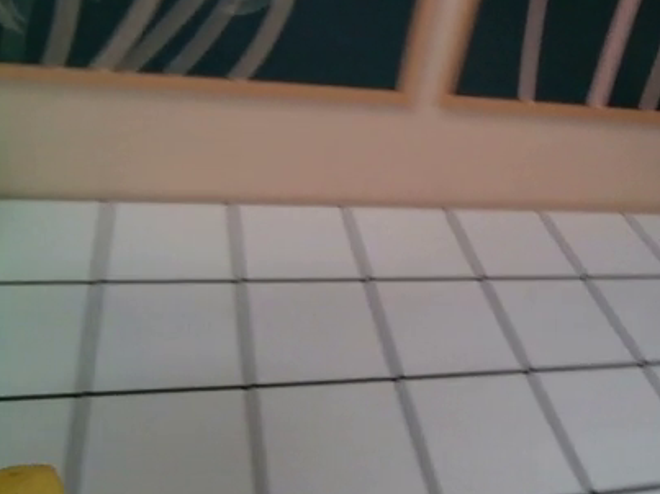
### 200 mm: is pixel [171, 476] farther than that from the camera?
Yes.

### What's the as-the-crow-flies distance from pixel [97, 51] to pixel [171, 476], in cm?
Around 29.7 cm.

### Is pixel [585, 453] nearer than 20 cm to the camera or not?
No.

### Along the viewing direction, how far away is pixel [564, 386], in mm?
Around 451 mm.

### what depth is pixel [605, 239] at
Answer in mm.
Around 607 mm.

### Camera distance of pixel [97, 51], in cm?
Around 47.1 cm.

